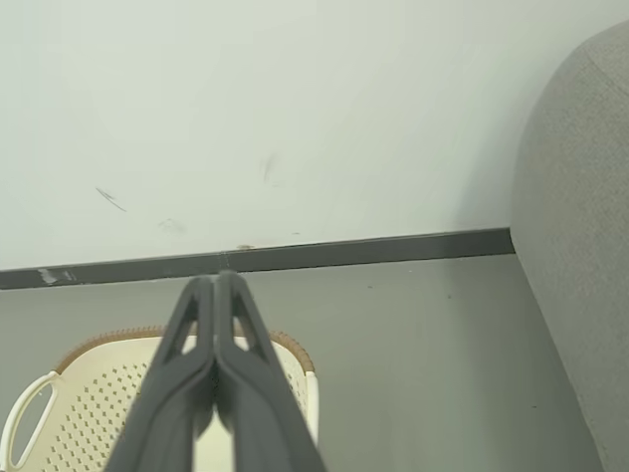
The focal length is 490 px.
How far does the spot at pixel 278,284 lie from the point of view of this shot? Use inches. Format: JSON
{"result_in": 29.9}
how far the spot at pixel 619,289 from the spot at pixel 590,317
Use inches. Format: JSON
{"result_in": 1.8}
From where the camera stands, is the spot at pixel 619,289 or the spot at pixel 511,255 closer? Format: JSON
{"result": "spot at pixel 619,289"}
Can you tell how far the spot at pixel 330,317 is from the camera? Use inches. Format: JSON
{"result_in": 27.5}
